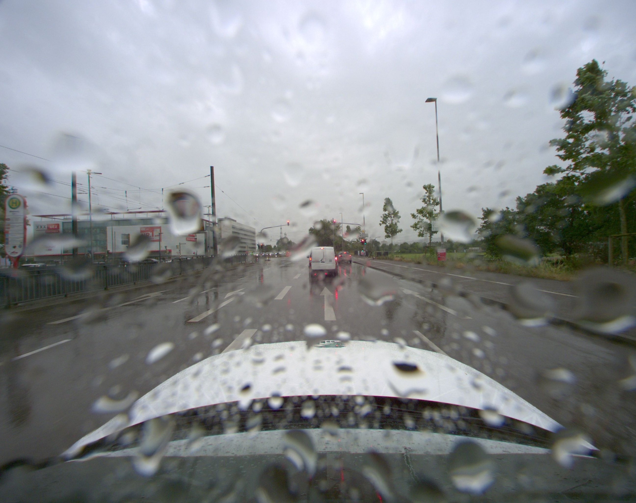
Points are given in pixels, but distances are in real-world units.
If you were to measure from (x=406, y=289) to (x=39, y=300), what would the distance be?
461 inches

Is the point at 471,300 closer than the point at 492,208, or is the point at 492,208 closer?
the point at 471,300

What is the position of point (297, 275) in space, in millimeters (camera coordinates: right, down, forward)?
(-1462, 1419, 13642)

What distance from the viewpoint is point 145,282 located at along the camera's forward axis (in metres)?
11.4

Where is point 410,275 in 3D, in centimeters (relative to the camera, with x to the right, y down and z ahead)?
(475, 134, 1280)

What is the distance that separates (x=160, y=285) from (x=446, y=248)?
57.6ft

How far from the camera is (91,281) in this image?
8.56m

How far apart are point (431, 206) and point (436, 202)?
0.69 m

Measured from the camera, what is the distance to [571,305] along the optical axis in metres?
5.43

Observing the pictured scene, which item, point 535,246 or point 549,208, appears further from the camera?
point 535,246

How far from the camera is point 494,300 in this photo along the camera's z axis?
6.47m

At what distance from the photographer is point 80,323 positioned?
8.03 m

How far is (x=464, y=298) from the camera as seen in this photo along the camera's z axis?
7.26 m

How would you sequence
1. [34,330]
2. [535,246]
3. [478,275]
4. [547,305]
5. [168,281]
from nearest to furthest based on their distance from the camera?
[547,305] → [34,330] → [478,275] → [168,281] → [535,246]

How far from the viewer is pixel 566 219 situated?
38029 millimetres

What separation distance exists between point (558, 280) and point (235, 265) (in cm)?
2264

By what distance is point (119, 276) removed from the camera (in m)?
9.86

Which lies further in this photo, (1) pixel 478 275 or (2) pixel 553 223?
(2) pixel 553 223

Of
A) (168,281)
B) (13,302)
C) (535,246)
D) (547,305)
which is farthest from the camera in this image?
(535,246)

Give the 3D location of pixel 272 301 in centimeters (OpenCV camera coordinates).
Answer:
(-154, 155, 729)

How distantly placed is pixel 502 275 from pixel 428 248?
1084 cm

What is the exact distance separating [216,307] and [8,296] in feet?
17.5

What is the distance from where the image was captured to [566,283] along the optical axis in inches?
311
